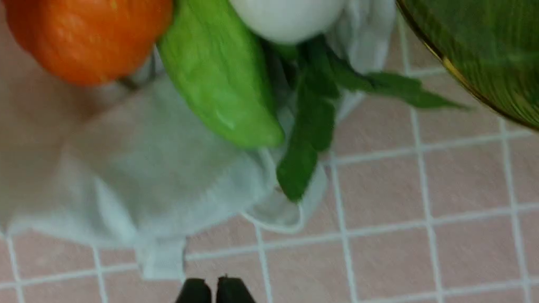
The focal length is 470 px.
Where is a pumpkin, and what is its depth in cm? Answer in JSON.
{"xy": [89, 38], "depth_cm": 19.1}
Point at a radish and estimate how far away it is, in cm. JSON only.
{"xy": [288, 21], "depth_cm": 17.4}
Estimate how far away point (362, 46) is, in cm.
22.5
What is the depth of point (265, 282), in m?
0.272
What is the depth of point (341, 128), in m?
0.268
